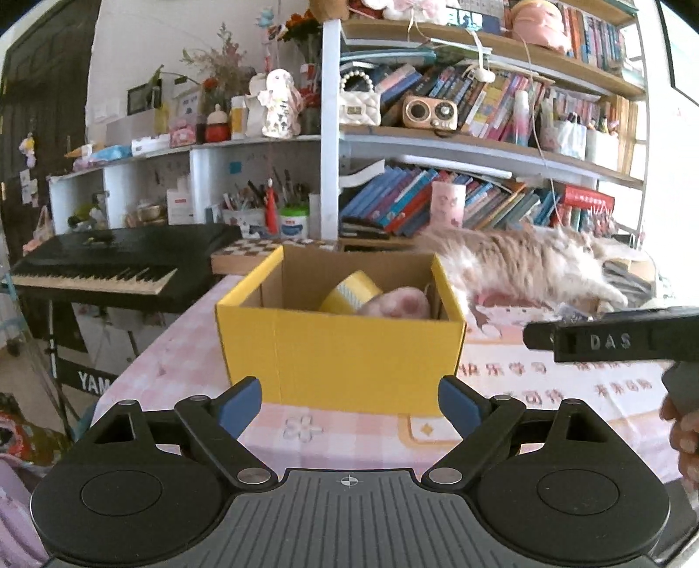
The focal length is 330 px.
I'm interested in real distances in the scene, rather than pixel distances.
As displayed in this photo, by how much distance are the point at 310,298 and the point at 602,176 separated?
96.9 centimetres

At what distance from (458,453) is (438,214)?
0.751 metres

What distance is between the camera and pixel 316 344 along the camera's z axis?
11.65 inches

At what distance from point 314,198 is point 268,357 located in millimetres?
603

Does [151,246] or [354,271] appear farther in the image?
[151,246]

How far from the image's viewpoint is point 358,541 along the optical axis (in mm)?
43

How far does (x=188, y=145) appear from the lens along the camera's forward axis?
775mm

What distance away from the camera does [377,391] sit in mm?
313

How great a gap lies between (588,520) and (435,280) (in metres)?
0.397

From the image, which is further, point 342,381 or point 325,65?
point 325,65

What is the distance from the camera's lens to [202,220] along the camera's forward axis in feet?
2.931

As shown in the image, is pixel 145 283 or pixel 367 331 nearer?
pixel 367 331

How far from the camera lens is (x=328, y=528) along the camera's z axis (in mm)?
46

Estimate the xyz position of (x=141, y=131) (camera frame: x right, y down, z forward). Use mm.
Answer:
(-776, -627, 901)

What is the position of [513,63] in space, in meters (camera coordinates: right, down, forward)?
(0.426, -0.626, 0.612)

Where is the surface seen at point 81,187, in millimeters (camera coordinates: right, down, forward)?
(-1150, -482, 969)

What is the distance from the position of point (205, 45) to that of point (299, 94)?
0.545 metres

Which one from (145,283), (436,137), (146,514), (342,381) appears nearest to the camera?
(146,514)

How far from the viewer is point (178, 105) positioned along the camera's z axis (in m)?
0.895

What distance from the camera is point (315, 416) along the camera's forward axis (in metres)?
0.323

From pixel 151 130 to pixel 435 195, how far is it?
100.5 centimetres

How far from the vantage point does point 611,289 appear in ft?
1.709

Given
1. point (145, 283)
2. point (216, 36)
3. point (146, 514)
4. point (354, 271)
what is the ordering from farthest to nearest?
point (216, 36) → point (145, 283) → point (354, 271) → point (146, 514)
